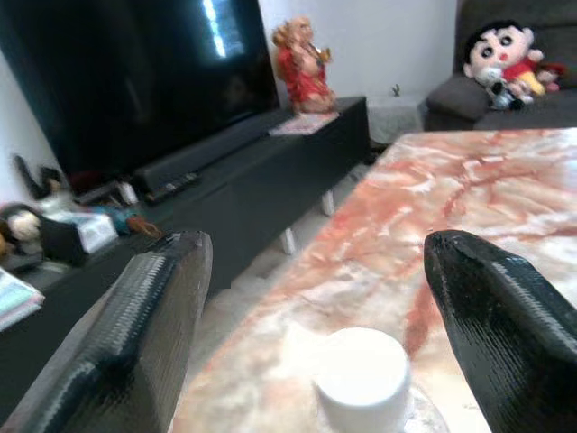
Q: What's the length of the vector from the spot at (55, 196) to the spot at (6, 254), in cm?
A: The distance is about 20.0 centimeters.
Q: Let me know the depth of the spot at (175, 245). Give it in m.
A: Approximately 0.081 meters.
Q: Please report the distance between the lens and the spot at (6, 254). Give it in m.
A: 0.913 meters or so.
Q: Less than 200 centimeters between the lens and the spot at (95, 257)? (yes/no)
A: yes
